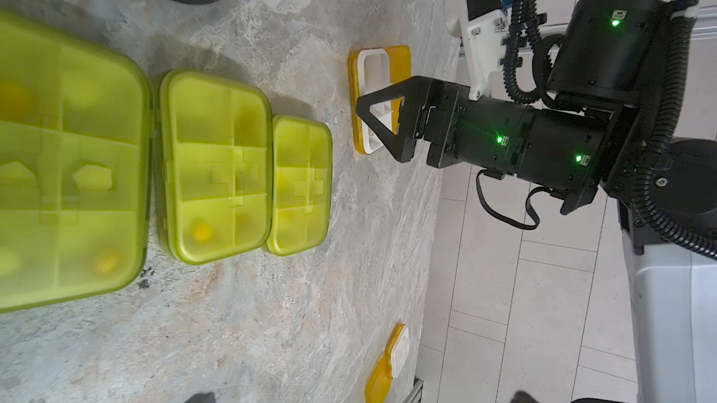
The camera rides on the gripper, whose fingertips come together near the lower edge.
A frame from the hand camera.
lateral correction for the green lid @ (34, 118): Left.
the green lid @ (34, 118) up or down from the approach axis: Up.
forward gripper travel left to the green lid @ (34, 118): 0.053 m.
